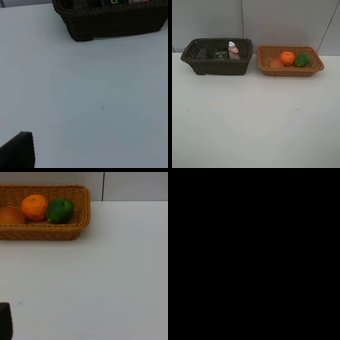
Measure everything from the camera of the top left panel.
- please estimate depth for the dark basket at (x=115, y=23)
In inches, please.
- I'd estimate 20.0 inches.
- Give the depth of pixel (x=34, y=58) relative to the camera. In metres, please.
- Looks like 0.524 metres.
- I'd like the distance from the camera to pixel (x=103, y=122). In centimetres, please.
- 41.0 centimetres, roughly.
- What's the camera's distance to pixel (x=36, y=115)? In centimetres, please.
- It's roughly 42.6 centimetres from the lens.
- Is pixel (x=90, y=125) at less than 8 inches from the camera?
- No.
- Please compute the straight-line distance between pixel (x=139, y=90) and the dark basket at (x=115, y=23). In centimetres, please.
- Roughly 17.5 centimetres.
